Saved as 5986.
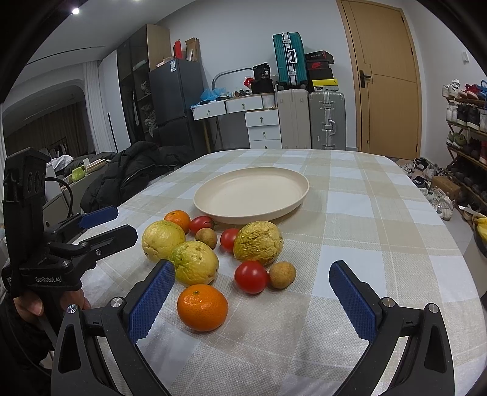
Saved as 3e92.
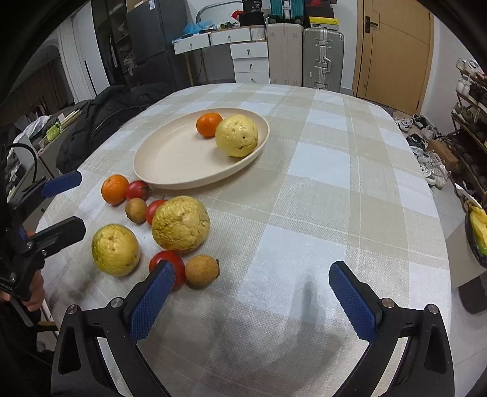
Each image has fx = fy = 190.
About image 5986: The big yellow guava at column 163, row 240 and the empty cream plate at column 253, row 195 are 19.9 centimeters apart.
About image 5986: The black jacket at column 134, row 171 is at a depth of 71.3 centimeters.
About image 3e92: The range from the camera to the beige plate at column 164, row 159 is 25.4 centimeters.
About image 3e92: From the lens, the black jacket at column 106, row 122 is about 53.8 centimeters away.
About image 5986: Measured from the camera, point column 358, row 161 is 48.8 centimeters away.
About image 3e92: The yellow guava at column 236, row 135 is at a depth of 20.7 centimeters.
